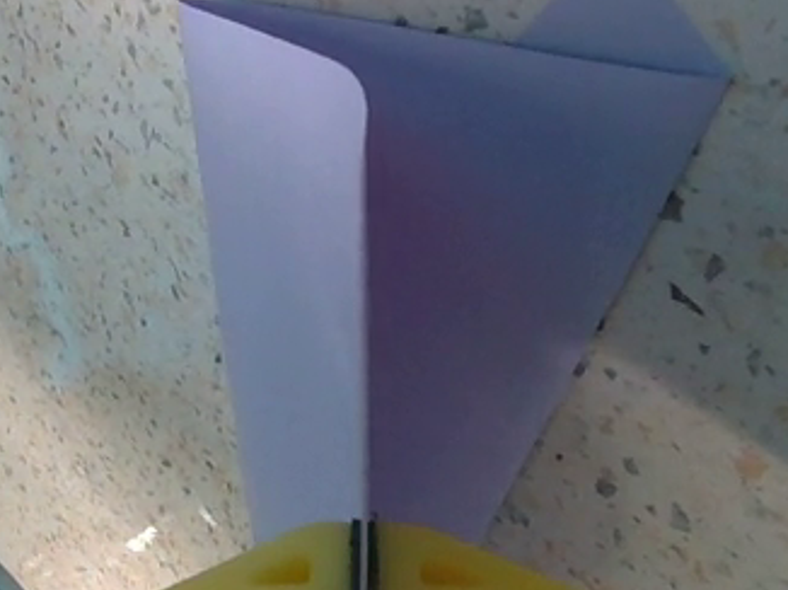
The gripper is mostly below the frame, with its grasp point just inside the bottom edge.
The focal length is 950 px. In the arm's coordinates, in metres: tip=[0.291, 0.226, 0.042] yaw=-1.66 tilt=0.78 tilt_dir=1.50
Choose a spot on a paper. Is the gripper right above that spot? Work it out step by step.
Paper: pixel (436, 206)
Going straight down, the gripper lands at: (576, 410)
Offset right in the picture ≈ -0.014 m
Offset up in the picture ≈ 0.027 m
Picture right, in the arm's axes = (cos(yaw), sin(yaw)) = (cos(-1.66), sin(-1.66)) = (-0.089, -0.996)
Picture up, in the arm's axes = (-sin(yaw), cos(yaw)) = (0.996, -0.089)
Move = offset right × picture right + offset up × picture up = -0.014 × (-0.089, -0.996) + 0.027 × (0.996, -0.089) = (0.028, 0.012) m
Goal = tip + move = (0.291, 0.226) + (0.028, 0.012) = (0.319, 0.238) m
Distance to move = √(0.028² + 0.012²) = 0.030 m
Lined up (within 0.02 m)? 0.030 ≥ 0.02, so no
